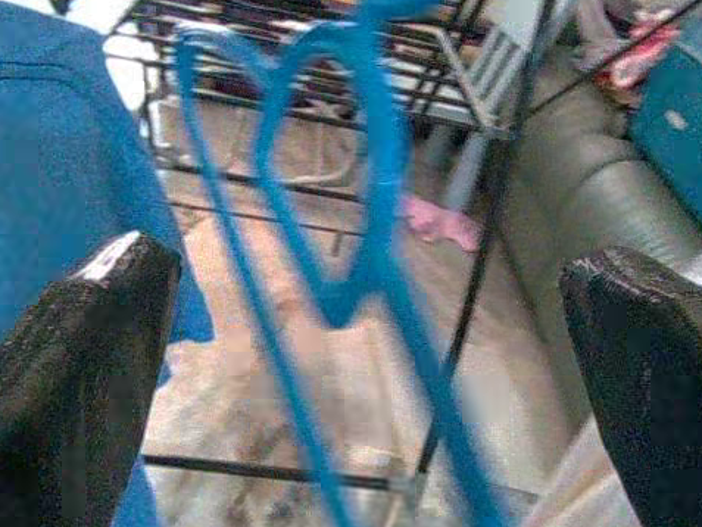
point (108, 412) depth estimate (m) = 0.07
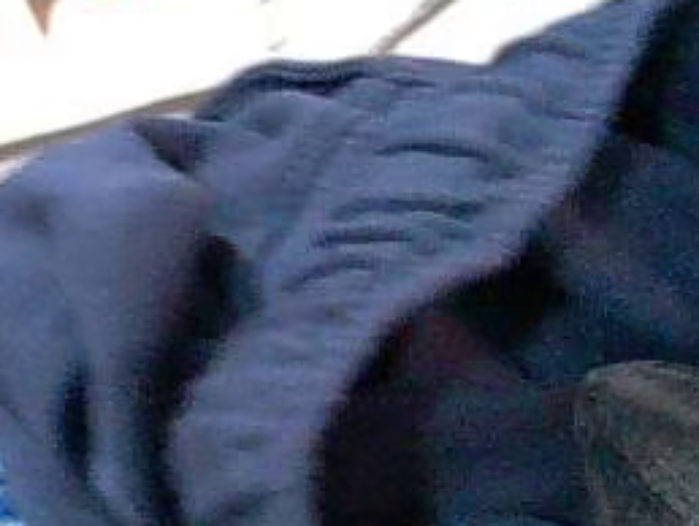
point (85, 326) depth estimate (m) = 0.15
